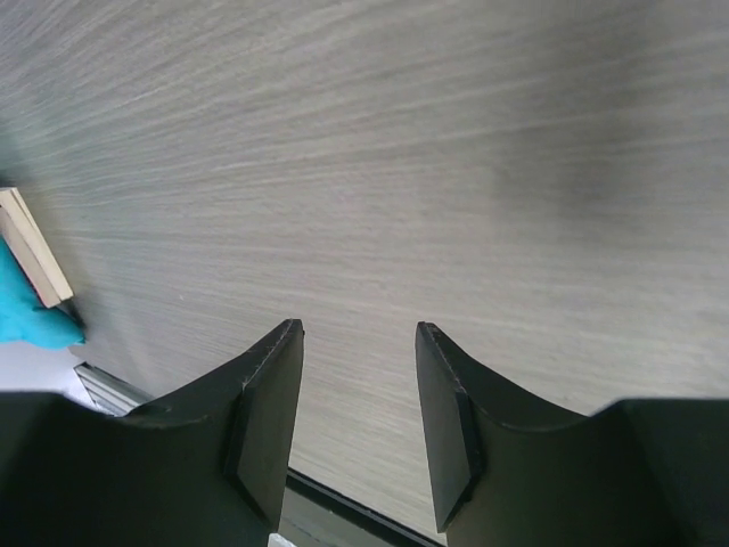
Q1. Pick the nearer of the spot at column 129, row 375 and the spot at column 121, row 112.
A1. The spot at column 121, row 112 is in front.

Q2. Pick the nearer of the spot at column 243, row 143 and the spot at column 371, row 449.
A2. The spot at column 243, row 143 is in front.

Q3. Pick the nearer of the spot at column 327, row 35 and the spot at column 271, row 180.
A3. The spot at column 327, row 35 is in front.

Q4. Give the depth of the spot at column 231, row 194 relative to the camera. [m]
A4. It's roughly 0.27m from the lens.

